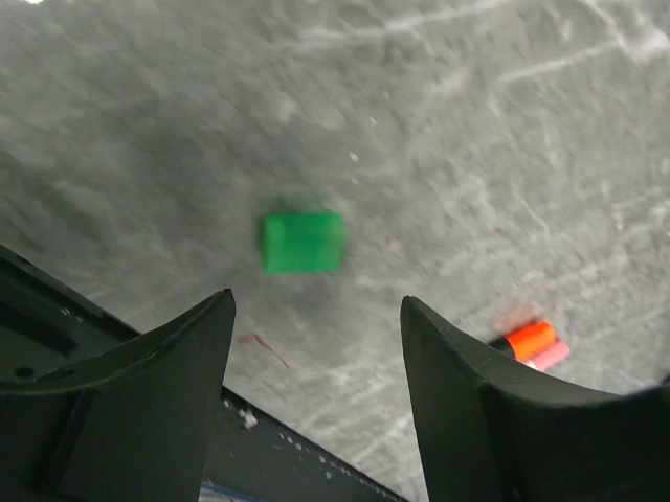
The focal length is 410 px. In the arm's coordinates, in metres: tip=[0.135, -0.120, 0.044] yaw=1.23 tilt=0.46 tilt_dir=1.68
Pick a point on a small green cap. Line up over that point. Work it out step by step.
Small green cap: at (300, 243)
Going straight down, the gripper lands at: (294, 260)
Gap right in the picture ≈ 0.004 m
Gap up in the picture ≈ 0.008 m
Picture right, in the arm's axes = (cos(yaw), sin(yaw)) = (cos(1.23), sin(1.23)) = (0.334, 0.942)
Picture up, in the arm's axes = (-sin(yaw), cos(yaw)) = (-0.942, 0.334)
Move = gap right · picture right + gap up · picture up = 0.004 · (0.334, 0.942) + 0.008 · (-0.942, 0.334) = (-0.006, 0.006) m
Goal = tip + move = (0.135, -0.120) + (-0.006, 0.006) = (0.129, -0.114) m
Distance to move = √((-0.006)² + 0.006²) = 0.008 m
Lined up before the move (within 0.02 m)? 0.008 < 0.02, so yes
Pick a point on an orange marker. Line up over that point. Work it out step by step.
Orange marker: at (536, 337)
Going straight down, the gripper lands at: (294, 260)
Gap right in the picture ≈ 0.172 m
Gap up in the picture ≈ -0.122 m
Picture right, in the arm's axes = (cos(yaw), sin(yaw)) = (cos(1.23), sin(1.23)) = (0.334, 0.942)
Picture up, in the arm's axes = (-sin(yaw), cos(yaw)) = (-0.942, 0.334)
Move = gap right · picture right + gap up · picture up = 0.172 · (0.334, 0.942) + (-0.122) · (-0.942, 0.334) = (0.172, 0.121) m
Goal = tip + move = (0.135, -0.120) + (0.172, 0.121) = (0.307, 0.001) m
Distance to move = √(0.172² + 0.121²) = 0.210 m
Lined up before the move (within 0.02 m)? 0.210 ≥ 0.02, so no
